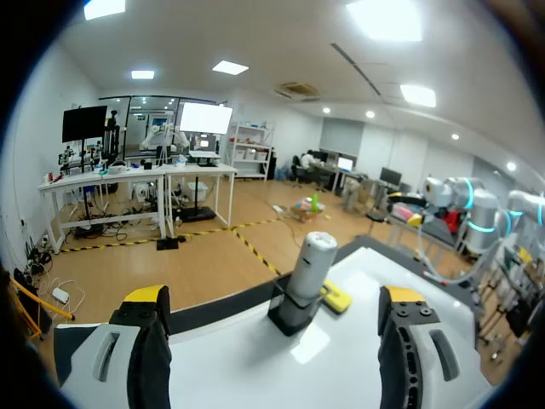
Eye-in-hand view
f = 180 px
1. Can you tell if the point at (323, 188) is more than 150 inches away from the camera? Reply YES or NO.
YES.
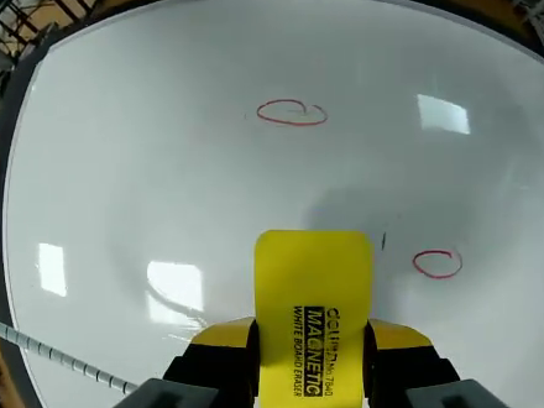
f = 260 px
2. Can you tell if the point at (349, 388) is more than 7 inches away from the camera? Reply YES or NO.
NO.
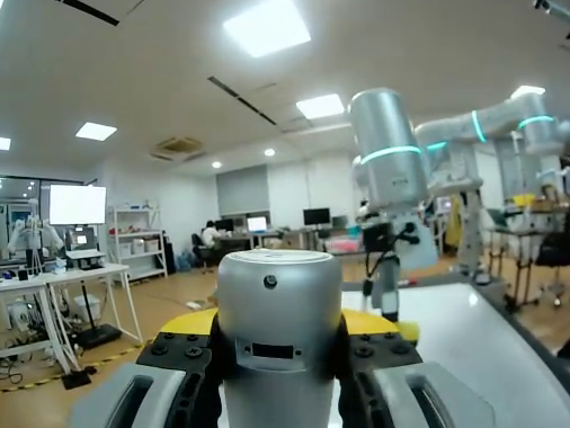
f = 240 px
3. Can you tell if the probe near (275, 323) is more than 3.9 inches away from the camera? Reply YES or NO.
NO.
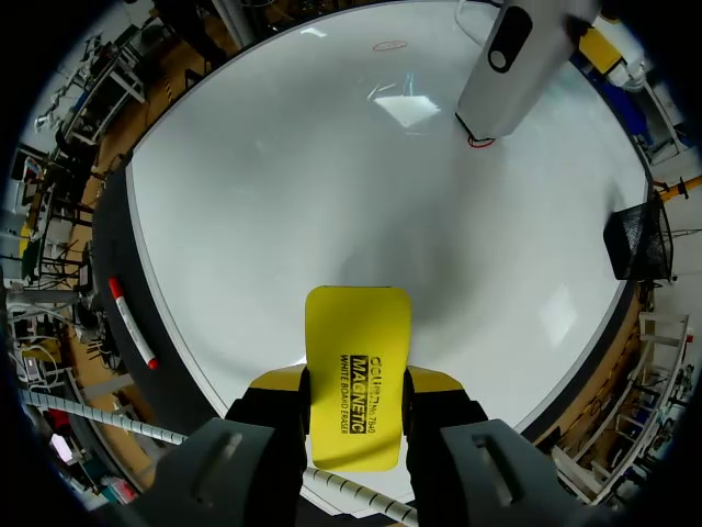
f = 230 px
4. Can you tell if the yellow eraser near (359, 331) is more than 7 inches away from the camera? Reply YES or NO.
NO.
